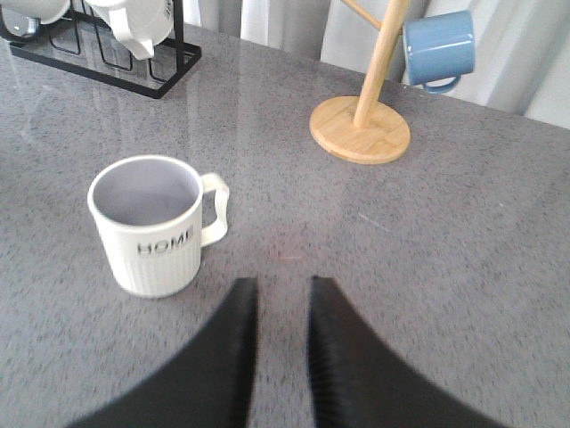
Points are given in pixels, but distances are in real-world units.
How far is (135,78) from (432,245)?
0.430m

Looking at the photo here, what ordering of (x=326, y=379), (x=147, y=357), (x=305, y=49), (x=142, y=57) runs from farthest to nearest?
1. (x=305, y=49)
2. (x=142, y=57)
3. (x=147, y=357)
4. (x=326, y=379)

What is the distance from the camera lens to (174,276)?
14.38 inches

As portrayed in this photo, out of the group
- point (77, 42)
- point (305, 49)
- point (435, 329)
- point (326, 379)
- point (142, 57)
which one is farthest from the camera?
point (305, 49)

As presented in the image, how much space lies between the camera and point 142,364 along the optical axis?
34.1 cm

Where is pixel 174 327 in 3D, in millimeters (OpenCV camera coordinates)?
(-89, 102, 364)

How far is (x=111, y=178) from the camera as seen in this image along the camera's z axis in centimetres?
34.8

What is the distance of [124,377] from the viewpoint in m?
0.332

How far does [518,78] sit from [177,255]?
55.0cm

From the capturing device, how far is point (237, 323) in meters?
0.088

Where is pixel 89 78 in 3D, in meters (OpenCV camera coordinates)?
(-0.251, -0.163, 0.575)

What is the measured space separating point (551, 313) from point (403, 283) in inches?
5.58

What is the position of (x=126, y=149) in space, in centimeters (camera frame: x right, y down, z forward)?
(-17.7, -6.2, 50.2)

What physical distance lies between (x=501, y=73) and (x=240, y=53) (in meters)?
0.382

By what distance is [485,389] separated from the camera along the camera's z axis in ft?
1.182

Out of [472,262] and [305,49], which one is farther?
[305,49]

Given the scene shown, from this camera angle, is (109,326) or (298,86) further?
(298,86)

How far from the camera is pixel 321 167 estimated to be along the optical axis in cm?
52.5

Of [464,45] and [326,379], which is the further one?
[464,45]

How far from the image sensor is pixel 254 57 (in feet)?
2.211

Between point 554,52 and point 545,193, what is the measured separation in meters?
0.203

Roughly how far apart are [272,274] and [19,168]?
0.286 meters

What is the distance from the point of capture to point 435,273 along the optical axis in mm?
436
